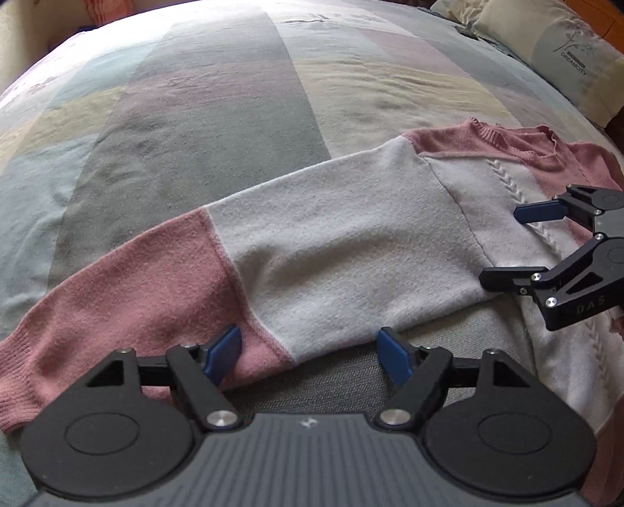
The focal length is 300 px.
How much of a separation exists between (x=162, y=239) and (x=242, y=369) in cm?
9.1

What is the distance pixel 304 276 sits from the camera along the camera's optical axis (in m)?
0.174

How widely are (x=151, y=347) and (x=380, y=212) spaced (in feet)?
0.551

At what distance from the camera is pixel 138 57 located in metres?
0.464

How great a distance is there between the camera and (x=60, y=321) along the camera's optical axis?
0.129 metres

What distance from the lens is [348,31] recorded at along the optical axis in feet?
1.876

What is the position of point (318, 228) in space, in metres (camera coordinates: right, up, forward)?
(0.004, 0.016, 0.190)

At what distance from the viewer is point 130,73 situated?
397 mm

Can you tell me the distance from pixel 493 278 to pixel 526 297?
0.037 metres

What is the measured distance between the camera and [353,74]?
0.375m

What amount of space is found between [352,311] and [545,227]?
23.1 centimetres

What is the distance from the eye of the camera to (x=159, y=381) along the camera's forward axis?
0.086 m

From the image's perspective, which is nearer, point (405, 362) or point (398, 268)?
point (405, 362)

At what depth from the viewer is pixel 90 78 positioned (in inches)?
16.68

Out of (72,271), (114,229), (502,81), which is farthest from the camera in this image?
(502,81)

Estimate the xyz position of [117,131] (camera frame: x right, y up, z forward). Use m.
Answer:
(-0.234, 0.149, 0.276)

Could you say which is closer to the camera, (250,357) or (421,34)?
(250,357)
